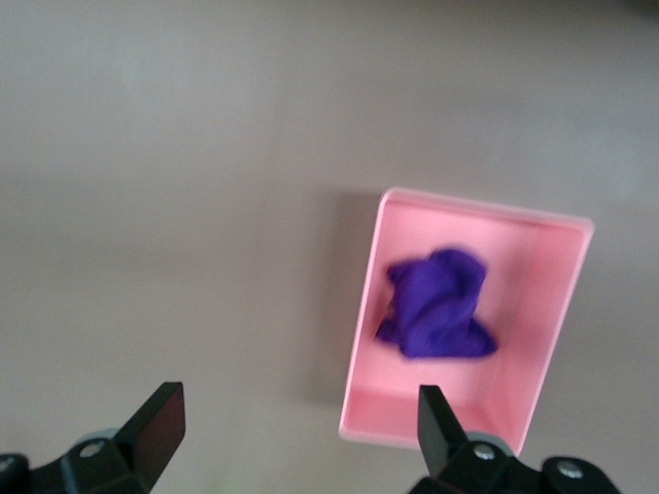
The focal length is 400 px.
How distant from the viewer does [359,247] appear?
0.558 meters

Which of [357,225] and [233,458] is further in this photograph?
[233,458]

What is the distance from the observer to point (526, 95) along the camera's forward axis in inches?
19.85

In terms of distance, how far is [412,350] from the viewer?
53.3cm

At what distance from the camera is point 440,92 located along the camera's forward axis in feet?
1.658

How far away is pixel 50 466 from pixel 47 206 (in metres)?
0.560

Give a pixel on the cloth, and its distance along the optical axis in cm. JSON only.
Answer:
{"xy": [437, 304], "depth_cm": 52.5}

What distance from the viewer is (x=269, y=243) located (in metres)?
0.556

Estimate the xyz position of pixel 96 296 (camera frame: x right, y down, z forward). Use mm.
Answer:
(-346, 71, 581)

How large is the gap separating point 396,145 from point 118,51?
0.374 metres

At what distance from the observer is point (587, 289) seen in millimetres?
566

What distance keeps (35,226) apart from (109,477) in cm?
59.5

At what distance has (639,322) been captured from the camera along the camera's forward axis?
0.576 m

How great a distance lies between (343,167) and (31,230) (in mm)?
449

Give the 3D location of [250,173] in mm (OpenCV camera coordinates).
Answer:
(-109, -101, 533)

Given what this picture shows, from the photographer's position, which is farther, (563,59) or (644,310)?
(644,310)

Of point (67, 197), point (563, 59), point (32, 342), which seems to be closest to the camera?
point (563, 59)

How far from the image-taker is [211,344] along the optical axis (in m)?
0.596
